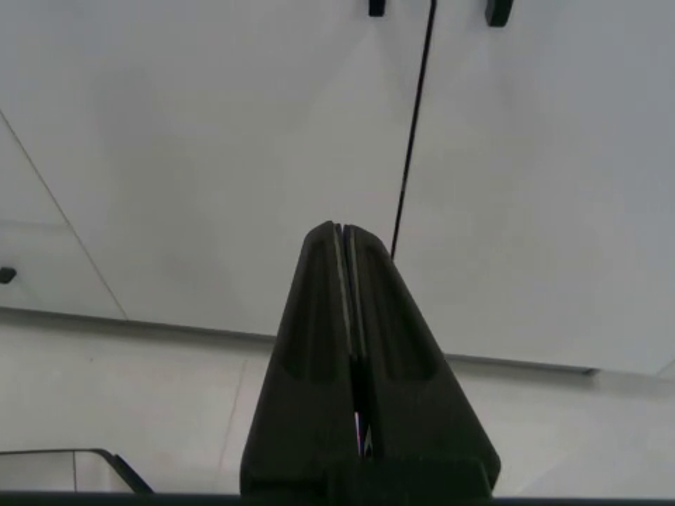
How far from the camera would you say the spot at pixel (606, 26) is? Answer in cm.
Around 35.4 cm.
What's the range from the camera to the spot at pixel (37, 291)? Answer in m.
Around 0.686 m.
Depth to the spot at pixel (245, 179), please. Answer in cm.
Around 48.6 cm.
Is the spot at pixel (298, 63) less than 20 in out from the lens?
Yes.
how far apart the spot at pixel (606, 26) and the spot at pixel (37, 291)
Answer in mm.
Around 776 mm.
